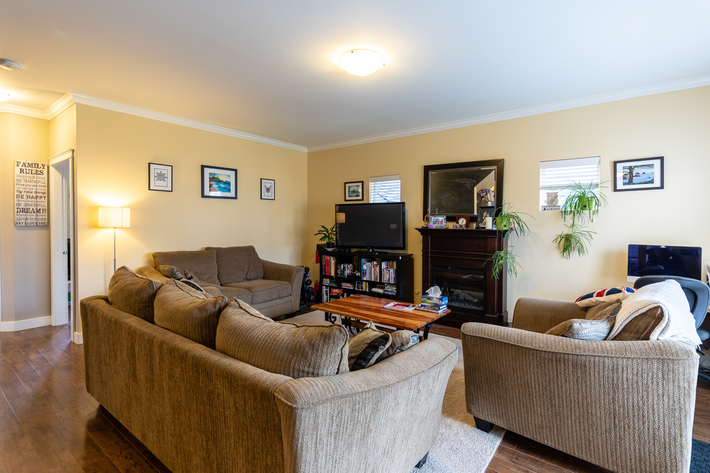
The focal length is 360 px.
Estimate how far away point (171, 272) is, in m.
3.490
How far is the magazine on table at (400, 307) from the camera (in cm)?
344.9
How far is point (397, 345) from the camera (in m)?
1.592
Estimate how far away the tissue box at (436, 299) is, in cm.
339.3
